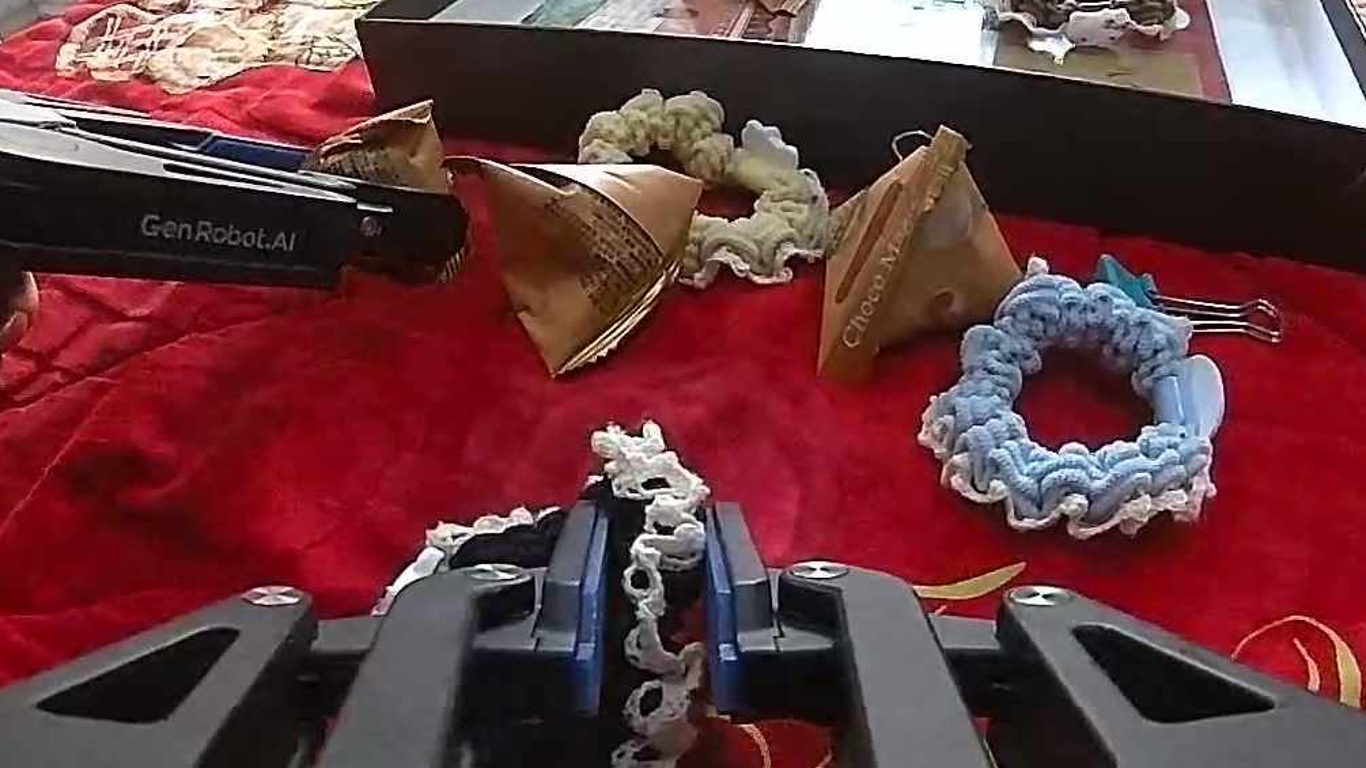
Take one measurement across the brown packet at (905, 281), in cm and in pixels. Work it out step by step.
Actual span ≈ 3.5 cm
Endpoints: (859, 195), (931, 331)
Apparent span = √((931 - 859)² + (331 - 195)²) = 154 px
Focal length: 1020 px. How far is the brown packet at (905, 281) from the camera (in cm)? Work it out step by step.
Depth = focal length · actual span / apparent span = 1020 · 3.5 / 154 = 23.2 cm
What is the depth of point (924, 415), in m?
0.205
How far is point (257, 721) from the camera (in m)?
0.069
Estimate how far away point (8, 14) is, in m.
3.198
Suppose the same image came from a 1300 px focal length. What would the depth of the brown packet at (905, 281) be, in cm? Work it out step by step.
Depth = focal length · actual span / apparent span = 1300 · 3.5 / 154 = 29.5 cm
